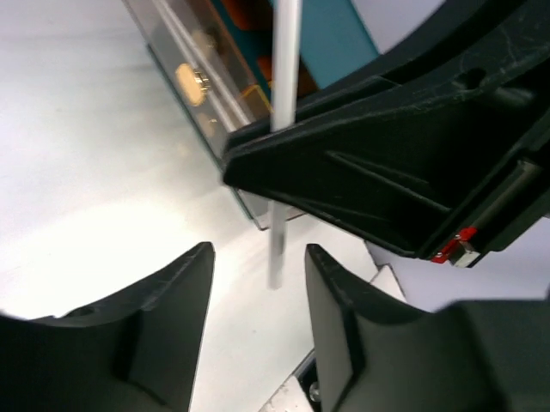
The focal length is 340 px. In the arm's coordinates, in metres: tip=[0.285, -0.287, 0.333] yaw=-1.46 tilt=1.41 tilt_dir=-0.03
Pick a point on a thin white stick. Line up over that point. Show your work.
Thin white stick: at (285, 75)
Spot straight below the gripper: (259, 249)
Gap right in the picture ≈ -0.033 m (measured in the arm's xy plane; from this camera angle, the point appears right of the landing spot)
Gap up in the picture ≈ 0.039 m
Picture right, in the arm's axes = (cos(yaw), sin(yaw)) = (cos(-1.46), sin(-1.46)) = (0.111, -0.994)
Picture up, in the arm's axes = (-sin(yaw), cos(yaw)) = (0.994, 0.111)
Move = gap right × picture right + gap up × picture up = -0.033 × (0.111, -0.994) + 0.039 × (0.994, 0.111) = (0.035, 0.037) m
Target = tip + move = (0.285, -0.287) + (0.035, 0.037) = (0.320, -0.250) m
Length of the move = √(0.035² + 0.037²) = 0.051 m
Lined up before moving (within 0.02 m)? 0.051 ≥ 0.02, so no
